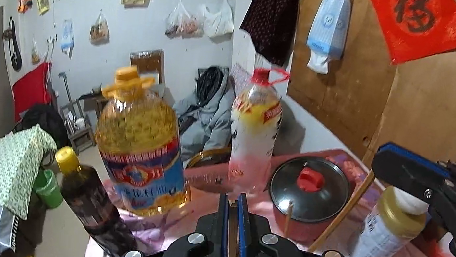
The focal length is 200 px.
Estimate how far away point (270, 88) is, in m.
0.379
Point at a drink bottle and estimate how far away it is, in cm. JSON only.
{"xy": [253, 128], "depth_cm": 38.3}
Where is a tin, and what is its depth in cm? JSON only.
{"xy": [387, 230], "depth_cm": 28.2}
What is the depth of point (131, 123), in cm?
30.2
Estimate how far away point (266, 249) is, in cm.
7.4
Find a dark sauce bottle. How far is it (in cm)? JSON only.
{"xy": [91, 200], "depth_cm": 24.6}
